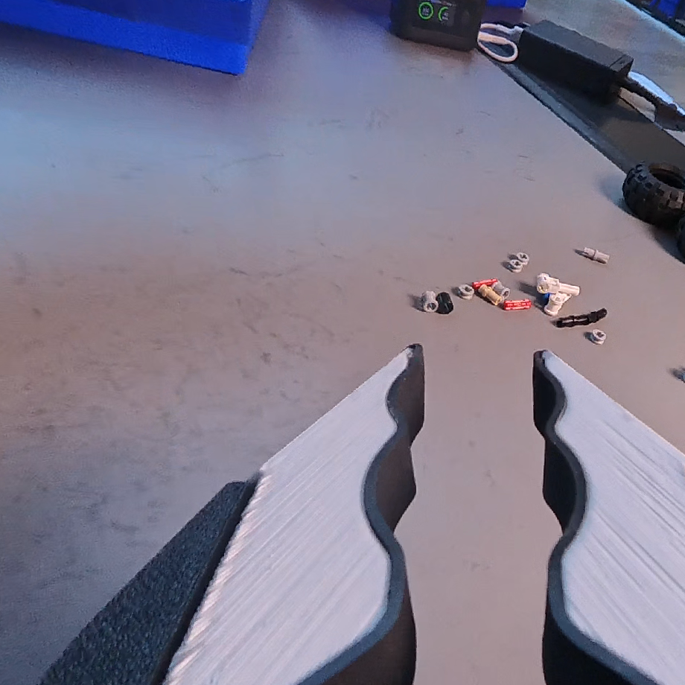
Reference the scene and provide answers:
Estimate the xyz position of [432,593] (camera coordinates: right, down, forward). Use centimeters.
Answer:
(2.9, 8.0, 18.2)

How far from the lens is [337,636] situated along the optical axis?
6.8 centimetres

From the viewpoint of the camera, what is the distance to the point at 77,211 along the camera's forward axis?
12.31 inches

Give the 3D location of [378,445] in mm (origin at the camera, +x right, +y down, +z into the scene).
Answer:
(7, 18, 101)

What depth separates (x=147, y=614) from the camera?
0.077 m

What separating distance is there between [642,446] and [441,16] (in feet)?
1.815

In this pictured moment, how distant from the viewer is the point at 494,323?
28.9cm

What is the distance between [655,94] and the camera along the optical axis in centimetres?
61.9

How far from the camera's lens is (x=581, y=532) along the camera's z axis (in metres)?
0.076

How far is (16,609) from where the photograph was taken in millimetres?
175

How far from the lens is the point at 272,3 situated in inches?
22.59

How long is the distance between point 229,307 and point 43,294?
0.066 m

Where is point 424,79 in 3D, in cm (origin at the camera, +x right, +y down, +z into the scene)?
(7.2, -21.0, 51.4)

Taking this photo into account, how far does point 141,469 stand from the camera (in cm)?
21.1
